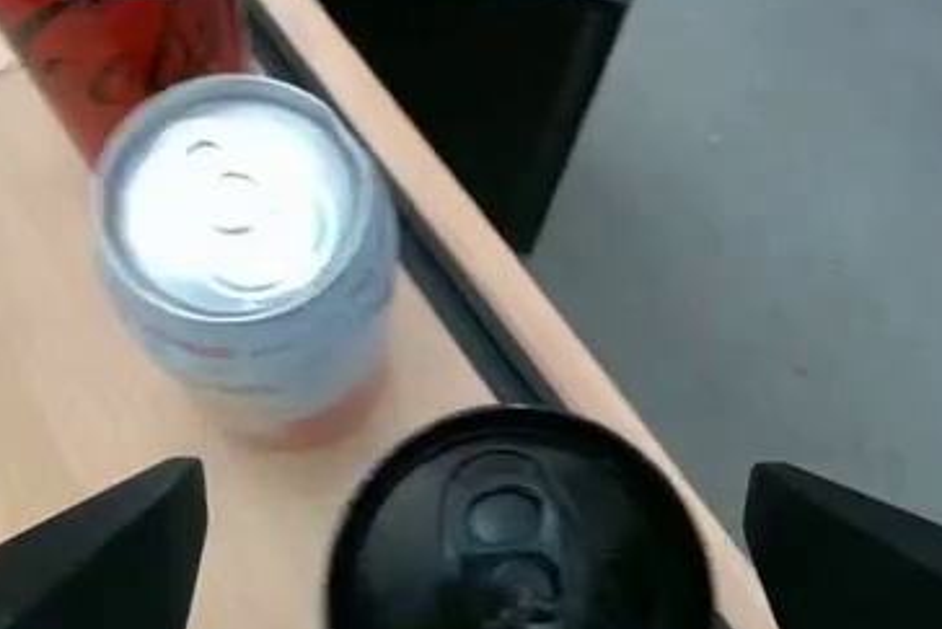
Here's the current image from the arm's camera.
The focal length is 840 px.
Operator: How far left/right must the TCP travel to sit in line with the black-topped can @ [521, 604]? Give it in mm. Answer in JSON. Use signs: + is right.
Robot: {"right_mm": 6}
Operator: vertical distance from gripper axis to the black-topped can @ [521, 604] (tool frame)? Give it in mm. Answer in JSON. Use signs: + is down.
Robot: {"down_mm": 18}
